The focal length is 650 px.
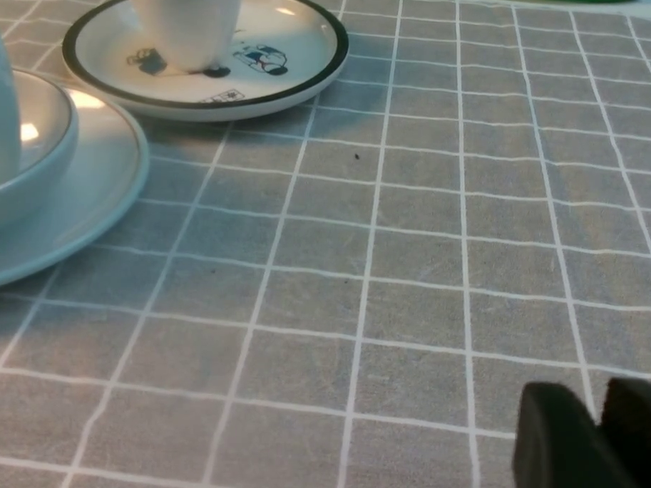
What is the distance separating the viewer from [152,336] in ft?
0.933

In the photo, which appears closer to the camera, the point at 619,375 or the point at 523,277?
the point at 619,375

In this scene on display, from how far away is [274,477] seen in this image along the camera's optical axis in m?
0.236

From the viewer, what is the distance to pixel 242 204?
354mm

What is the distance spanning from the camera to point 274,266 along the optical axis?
31.9 cm

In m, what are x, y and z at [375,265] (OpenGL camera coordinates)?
(0.025, -0.011, -0.322)

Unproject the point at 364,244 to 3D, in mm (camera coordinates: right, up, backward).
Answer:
(20, 0, -333)

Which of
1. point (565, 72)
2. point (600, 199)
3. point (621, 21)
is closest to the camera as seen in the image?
point (600, 199)

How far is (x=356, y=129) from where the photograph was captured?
41.4cm

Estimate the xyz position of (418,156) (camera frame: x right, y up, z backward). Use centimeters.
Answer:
(5.7, 5.4, -39.4)

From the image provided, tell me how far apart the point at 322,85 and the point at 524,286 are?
18.9 centimetres

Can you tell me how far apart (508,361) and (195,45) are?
0.942ft

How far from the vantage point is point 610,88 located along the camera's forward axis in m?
0.464

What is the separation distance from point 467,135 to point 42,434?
29.3 cm

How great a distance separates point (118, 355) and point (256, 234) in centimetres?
9.5

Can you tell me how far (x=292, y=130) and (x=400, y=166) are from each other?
0.074 metres

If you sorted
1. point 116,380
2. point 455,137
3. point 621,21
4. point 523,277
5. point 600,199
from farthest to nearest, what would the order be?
point 621,21 > point 455,137 > point 600,199 > point 523,277 > point 116,380

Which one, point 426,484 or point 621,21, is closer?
point 426,484

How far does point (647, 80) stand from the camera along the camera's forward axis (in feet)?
1.560

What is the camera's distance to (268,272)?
12.42 inches

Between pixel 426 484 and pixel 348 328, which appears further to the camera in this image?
pixel 348 328

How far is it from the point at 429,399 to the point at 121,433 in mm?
121

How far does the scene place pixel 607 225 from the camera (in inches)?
13.71
